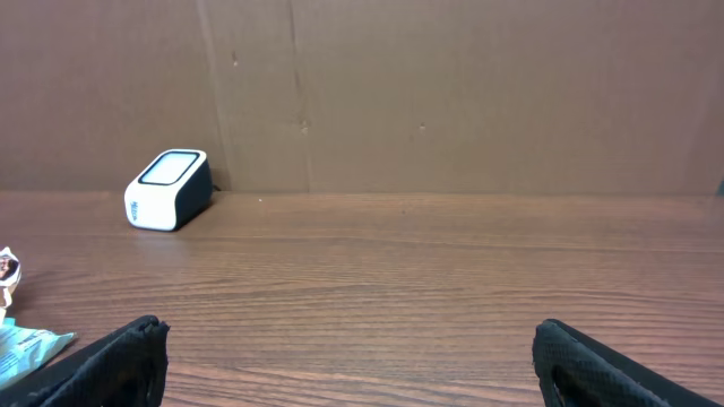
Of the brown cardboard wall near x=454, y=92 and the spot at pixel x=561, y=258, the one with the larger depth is the brown cardboard wall near x=454, y=92.
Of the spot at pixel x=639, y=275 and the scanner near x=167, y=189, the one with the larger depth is the scanner near x=167, y=189.
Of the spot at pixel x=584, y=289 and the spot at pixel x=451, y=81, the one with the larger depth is the spot at pixel x=451, y=81.
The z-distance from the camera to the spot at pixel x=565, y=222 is 52.2 cm.
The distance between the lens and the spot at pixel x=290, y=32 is 54.8 cm.
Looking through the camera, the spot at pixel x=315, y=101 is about 59.0 cm away.
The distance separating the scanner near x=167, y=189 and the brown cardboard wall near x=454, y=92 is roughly 44.8 cm.
